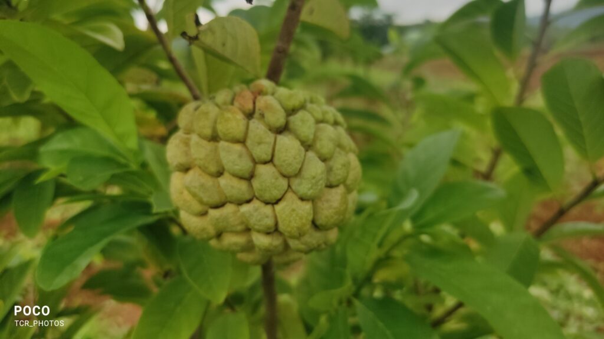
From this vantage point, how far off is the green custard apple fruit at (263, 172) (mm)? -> Around 282 mm.
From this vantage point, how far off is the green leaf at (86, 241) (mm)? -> Around 291 mm.
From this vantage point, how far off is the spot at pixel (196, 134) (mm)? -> Around 292 mm.
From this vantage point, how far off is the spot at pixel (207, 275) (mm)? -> Around 310 mm.
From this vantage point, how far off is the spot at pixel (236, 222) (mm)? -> Around 291 mm.
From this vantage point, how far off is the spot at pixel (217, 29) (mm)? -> Around 283 mm.
